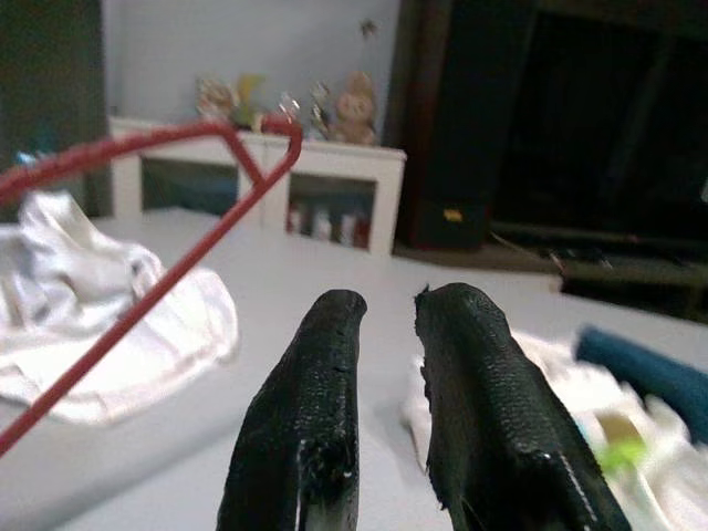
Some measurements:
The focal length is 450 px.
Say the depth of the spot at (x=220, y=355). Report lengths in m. The spot at (x=220, y=355) sits about 0.416 m away.
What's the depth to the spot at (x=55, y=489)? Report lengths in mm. It's roughly 260 mm from the lens.
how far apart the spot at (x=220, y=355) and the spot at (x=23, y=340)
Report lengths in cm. Around 15.4 cm.
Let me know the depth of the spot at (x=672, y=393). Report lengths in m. 0.339 m.
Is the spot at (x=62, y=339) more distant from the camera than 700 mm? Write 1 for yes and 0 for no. 0
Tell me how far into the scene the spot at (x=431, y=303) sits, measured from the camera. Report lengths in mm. Roughly 94 mm from the viewpoint.
